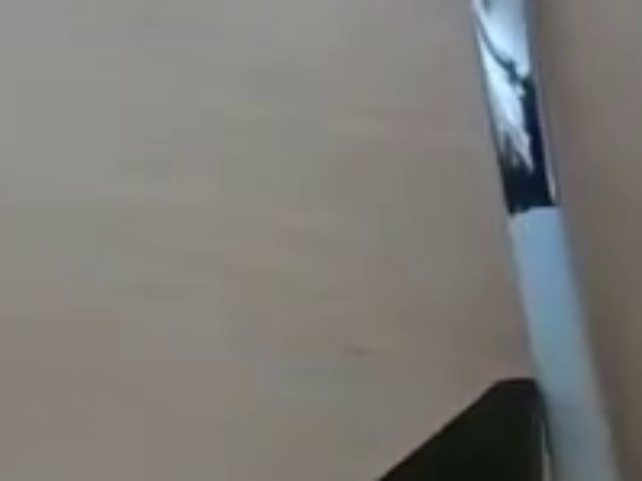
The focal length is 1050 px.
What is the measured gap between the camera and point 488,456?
0.084m

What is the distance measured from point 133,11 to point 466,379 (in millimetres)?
51

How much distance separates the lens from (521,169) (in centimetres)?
10.0

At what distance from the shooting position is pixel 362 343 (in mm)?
113

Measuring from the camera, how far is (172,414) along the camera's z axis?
0.408 feet

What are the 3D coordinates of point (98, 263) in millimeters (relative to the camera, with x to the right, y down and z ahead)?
(-23, 2, 124)

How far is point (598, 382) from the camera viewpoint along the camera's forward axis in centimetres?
10.3

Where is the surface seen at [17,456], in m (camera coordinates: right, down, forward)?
(-0.034, 0.025, 0.134)

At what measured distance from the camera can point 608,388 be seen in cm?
10.3

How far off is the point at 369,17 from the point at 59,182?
0.131 ft

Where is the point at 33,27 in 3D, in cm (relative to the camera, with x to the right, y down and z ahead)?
(-2.9, -2.3, 12.1)

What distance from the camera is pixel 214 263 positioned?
11.9 centimetres

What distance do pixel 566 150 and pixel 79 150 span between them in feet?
0.175

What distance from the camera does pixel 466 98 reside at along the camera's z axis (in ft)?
0.340

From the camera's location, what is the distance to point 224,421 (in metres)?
0.122

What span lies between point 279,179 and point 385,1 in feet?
0.072

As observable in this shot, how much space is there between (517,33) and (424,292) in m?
0.029
